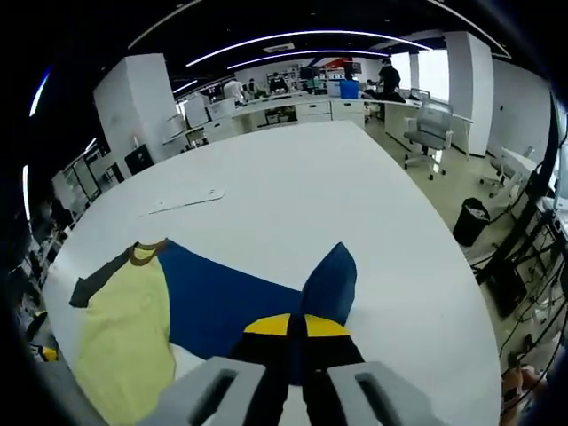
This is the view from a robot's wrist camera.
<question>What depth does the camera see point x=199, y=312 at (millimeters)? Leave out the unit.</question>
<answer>208</answer>
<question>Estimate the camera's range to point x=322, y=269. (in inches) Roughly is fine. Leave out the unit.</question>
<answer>5</answer>
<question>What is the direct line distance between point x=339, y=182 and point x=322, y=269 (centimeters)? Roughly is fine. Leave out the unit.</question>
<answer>30</answer>
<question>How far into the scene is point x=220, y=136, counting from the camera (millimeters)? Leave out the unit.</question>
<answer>2012</answer>
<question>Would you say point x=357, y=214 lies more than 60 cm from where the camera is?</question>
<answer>No.</answer>
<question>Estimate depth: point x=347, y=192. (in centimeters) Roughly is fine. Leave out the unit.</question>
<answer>36</answer>
